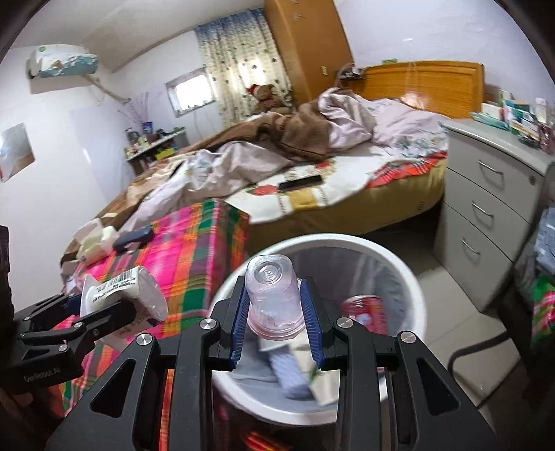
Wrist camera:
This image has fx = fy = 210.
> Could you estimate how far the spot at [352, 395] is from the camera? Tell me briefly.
Somewhere near 1.7 inches.
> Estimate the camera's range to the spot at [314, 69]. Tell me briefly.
Approximately 57.7 inches.
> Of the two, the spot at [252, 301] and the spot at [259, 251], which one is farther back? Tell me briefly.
Looks like the spot at [259, 251].
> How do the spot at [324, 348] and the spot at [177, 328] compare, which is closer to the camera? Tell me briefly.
It looks like the spot at [324, 348] is nearer.
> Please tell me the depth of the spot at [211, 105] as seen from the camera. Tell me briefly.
That's 88.3 inches.
